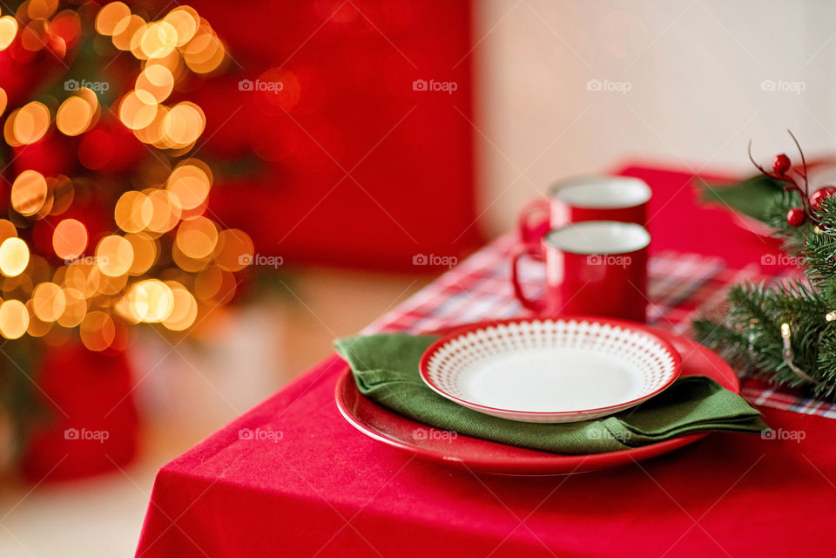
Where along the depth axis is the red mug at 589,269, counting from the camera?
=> 1048mm
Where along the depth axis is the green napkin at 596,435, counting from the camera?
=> 861mm
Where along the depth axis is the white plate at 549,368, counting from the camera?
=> 965mm
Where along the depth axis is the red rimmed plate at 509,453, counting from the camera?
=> 875mm
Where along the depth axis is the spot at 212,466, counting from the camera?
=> 897mm
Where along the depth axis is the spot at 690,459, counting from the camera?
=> 881mm
